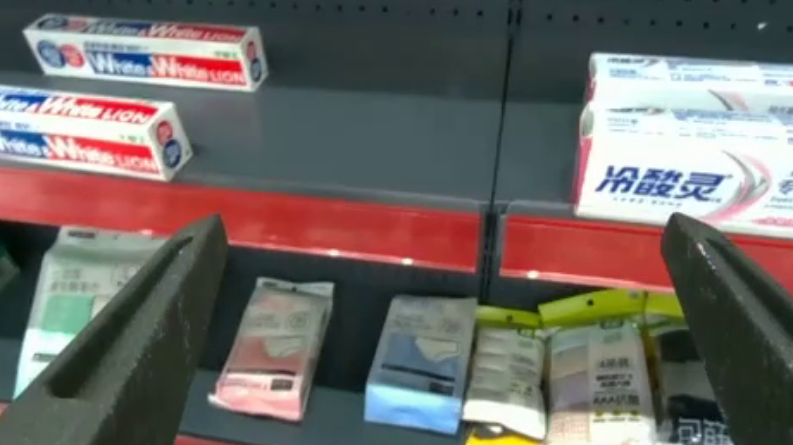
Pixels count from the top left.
1. Is the toothpaste box at pixel [149, 52] less than 100mm in width? (Y/N)
Y
2. which way would the toothpaste box at pixel [149, 52] have to go, left or right, to be in the middle of the frame horizontally?
right
